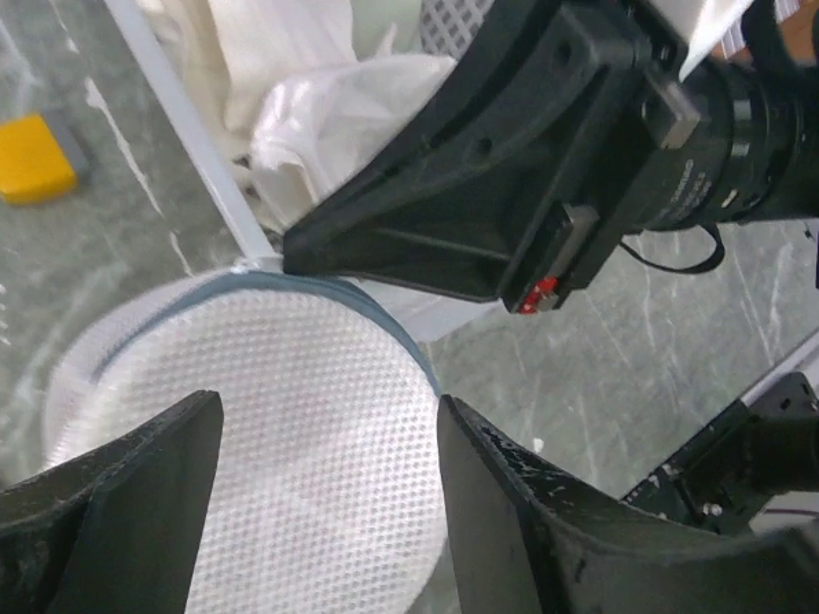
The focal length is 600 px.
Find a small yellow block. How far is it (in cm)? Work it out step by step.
Position in the image: (32, 164)
Edge pixels: (11, 121), (50, 199)
Apparent span = √((50 − 11)² + (199 − 121)²) = 87 px
Physical span ≈ 4.7 cm
Distance from the camera = focal length × physical span / apparent span = 600 × 4.7 / 87 = 32.4 cm
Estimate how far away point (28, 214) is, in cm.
34.4
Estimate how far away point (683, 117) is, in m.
0.143
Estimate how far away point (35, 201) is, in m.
0.343
